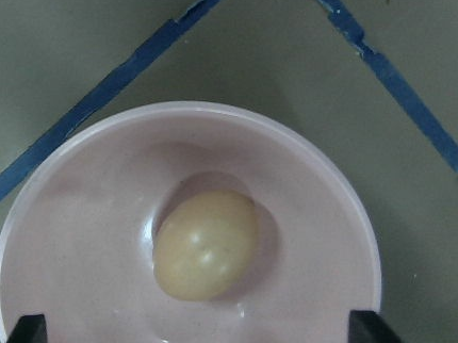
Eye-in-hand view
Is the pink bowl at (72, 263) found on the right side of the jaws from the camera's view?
no
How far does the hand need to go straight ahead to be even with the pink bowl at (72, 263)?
73 millimetres
